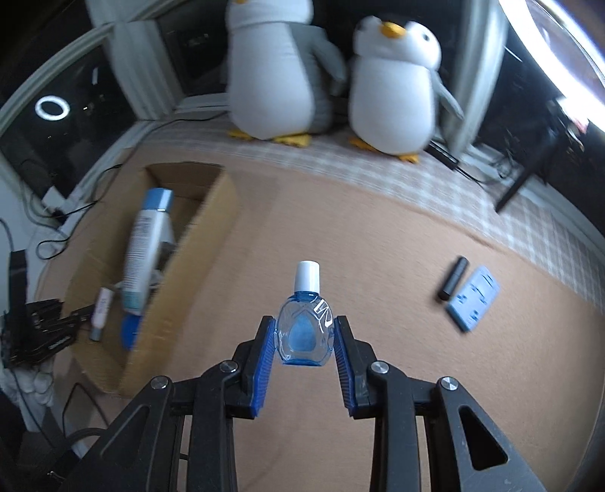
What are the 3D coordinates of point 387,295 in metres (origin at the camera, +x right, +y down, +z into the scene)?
(0.081, 0.031, 0.217)

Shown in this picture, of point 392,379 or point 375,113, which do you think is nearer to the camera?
point 392,379

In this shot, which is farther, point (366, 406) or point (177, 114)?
point (177, 114)

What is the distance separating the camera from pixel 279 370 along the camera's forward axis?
0.644ft

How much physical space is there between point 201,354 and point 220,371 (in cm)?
16.1

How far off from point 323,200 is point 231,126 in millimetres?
278

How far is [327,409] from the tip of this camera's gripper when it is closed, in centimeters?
10.7

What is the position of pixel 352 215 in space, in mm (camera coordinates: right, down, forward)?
(56, -55, 260)

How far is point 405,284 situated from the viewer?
0.220m

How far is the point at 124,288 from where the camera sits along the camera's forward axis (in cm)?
20.0

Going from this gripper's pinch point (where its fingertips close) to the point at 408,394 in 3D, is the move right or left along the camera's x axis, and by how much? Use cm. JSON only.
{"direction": "right", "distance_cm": 3.3}

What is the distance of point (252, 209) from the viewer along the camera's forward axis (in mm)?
278

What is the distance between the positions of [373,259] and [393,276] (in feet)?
0.090

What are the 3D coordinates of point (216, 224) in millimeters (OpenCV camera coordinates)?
(-92, -40, 231)

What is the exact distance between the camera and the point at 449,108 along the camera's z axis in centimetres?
21.0

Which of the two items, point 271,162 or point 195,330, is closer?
point 195,330

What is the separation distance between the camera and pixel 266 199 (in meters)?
0.283

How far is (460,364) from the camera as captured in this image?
0.177 metres

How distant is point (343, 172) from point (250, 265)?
17.4 centimetres

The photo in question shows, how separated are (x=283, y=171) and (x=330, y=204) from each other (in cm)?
9.0

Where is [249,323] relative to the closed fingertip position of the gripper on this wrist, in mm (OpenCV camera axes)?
(-54, 22, 89)

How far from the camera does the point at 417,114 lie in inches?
8.82

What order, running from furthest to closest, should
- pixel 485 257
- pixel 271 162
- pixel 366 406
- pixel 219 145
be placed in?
1. pixel 219 145
2. pixel 271 162
3. pixel 485 257
4. pixel 366 406

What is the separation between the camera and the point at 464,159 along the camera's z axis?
0.960 feet

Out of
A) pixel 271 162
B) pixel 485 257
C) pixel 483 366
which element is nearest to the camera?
pixel 483 366

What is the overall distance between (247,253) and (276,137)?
0.206 m

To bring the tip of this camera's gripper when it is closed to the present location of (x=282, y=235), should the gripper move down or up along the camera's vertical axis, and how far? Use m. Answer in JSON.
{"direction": "up", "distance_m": 0.066}
